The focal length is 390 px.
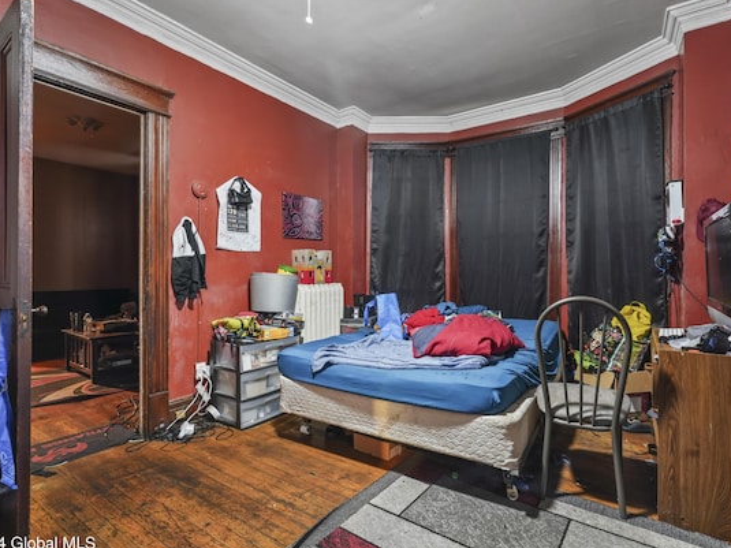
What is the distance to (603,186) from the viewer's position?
3.38m

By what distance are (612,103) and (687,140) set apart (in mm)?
967

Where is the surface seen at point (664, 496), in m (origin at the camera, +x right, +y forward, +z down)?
(1.33, 1.62, 0.99)

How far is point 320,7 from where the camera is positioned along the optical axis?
2.67 meters

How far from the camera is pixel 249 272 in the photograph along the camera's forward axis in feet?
11.4

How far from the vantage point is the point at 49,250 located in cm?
561

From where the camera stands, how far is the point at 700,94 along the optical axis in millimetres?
2532

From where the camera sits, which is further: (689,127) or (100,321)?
(100,321)

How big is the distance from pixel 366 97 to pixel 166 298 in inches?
108

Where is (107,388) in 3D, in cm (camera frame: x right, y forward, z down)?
(-252, 403, 113)

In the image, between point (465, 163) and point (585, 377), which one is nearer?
point (585, 377)

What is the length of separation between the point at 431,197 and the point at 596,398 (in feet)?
10.6

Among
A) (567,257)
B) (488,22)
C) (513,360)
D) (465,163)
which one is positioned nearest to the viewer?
(513,360)

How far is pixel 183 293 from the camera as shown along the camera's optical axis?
296cm

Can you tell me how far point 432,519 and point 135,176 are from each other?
21.9 ft

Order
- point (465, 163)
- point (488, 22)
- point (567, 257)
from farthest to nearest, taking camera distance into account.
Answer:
point (465, 163), point (567, 257), point (488, 22)

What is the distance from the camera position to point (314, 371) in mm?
2350

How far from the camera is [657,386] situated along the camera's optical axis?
1.65 metres

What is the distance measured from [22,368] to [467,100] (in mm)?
4087

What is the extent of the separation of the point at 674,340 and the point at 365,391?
5.34 feet

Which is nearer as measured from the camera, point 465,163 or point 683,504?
point 683,504

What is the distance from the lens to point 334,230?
176 inches

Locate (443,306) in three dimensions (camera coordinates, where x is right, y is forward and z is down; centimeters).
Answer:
(78, 382, 33)
